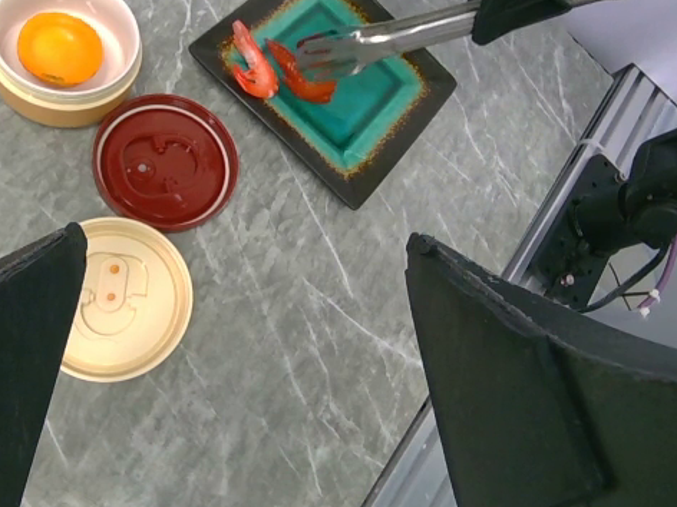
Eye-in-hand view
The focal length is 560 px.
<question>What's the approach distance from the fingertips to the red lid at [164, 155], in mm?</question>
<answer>229 millimeters</answer>
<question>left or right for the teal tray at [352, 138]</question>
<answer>right</answer>
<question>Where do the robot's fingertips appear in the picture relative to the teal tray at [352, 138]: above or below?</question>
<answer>below</answer>
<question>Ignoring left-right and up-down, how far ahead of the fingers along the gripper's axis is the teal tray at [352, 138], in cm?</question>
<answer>28.8 centimeters</answer>
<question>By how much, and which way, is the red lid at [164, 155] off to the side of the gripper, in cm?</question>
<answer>left: 8.2 centimeters</answer>
